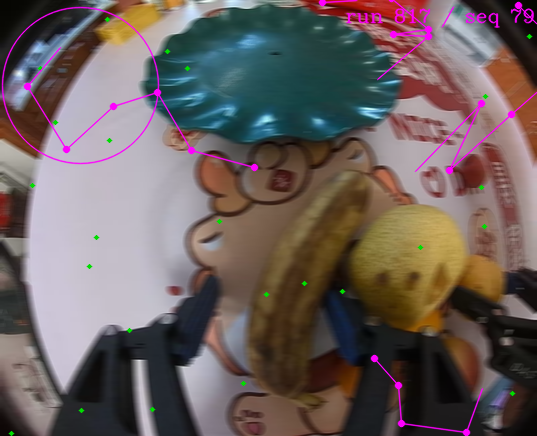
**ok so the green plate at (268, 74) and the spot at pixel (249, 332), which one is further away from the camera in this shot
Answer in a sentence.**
Seen from the camera, of the green plate at (268, 74) and the spot at pixel (249, 332) the further one is the green plate at (268, 74).

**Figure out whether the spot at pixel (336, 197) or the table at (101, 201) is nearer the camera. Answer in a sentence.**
The table at (101, 201) and the spot at pixel (336, 197) differ in depth, and the closer of them is the spot at pixel (336, 197).

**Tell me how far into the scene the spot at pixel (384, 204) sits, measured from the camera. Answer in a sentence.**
Along the camera's viewing axis, the spot at pixel (384, 204) is 0.132 m out.

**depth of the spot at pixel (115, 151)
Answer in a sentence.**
The distance between the lens and the spot at pixel (115, 151) is 0.143 m.

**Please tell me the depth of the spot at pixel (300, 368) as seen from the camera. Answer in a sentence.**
The depth of the spot at pixel (300, 368) is 0.091 m.

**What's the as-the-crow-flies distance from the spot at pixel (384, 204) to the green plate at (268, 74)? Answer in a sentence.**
The spot at pixel (384, 204) and the green plate at (268, 74) are 0.144 m apart.

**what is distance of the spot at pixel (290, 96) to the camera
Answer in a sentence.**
The spot at pixel (290, 96) lies at roughly 0.140 m from the camera.

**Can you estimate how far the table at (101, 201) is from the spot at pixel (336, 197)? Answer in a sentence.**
Taking depth into account, the spot at pixel (336, 197) and the table at (101, 201) are 0.184 m apart.

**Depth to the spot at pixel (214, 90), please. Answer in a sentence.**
The scene depth at the spot at pixel (214, 90) is 0.141 m.

